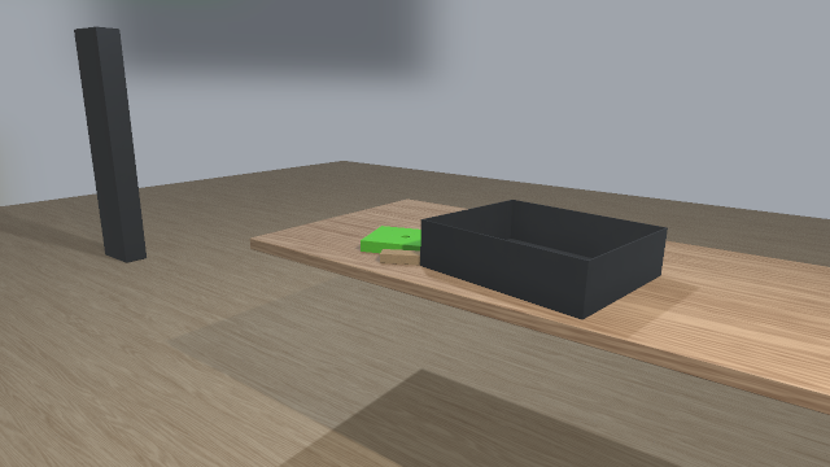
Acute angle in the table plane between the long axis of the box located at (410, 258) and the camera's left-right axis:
7 deg
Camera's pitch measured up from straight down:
75 deg
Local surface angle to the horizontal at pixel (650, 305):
0 deg
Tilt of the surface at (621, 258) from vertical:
0 deg
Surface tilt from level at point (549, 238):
90 deg
